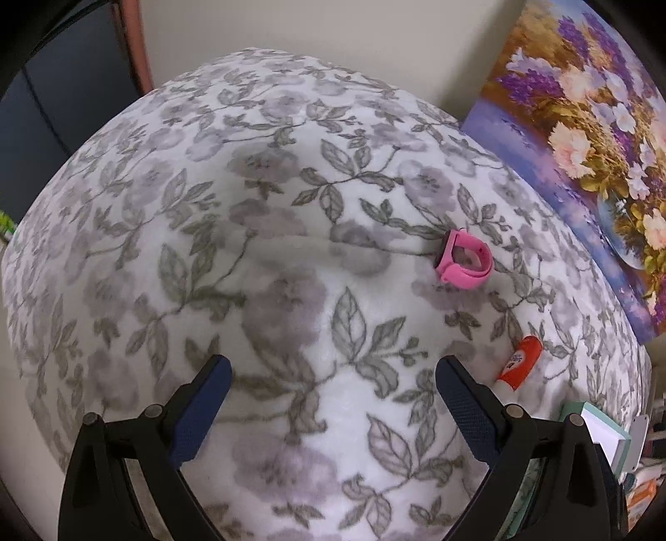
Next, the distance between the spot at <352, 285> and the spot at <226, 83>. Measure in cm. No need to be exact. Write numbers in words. Thirty-eight centimetres.
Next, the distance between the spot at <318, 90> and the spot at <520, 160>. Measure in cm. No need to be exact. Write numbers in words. Thirty-one centimetres.
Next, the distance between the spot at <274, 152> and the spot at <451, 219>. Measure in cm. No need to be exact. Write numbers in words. Nineteen centimetres.
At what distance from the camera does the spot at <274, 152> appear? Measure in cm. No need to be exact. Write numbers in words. Twenty-three centimetres.
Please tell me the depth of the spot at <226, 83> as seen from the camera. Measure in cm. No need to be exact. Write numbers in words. Twenty-eight centimetres.
